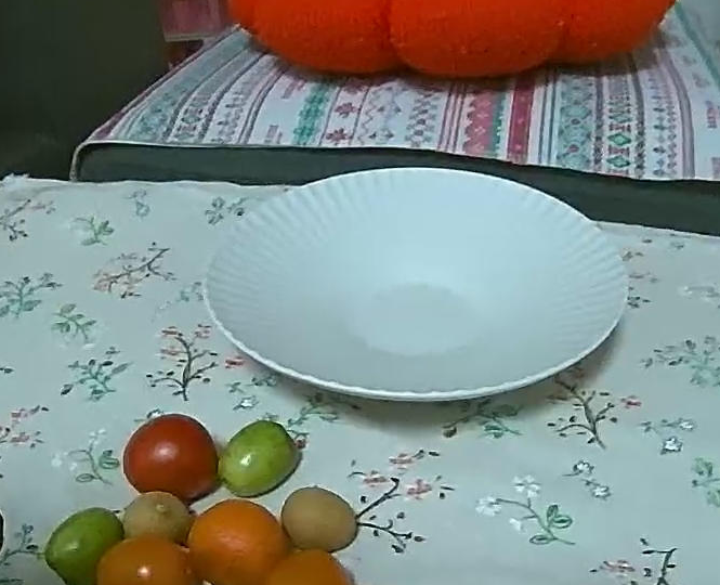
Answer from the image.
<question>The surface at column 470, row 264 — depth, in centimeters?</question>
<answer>45.5 centimeters</answer>
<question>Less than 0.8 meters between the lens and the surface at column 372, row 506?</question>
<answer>yes</answer>
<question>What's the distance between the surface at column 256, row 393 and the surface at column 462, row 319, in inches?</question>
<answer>4.6 inches</answer>
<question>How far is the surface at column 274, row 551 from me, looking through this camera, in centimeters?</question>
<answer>28.1 centimeters</answer>
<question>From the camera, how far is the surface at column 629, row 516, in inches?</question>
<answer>12.2 inches</answer>
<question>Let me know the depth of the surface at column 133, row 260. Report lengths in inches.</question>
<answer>20.0 inches</answer>
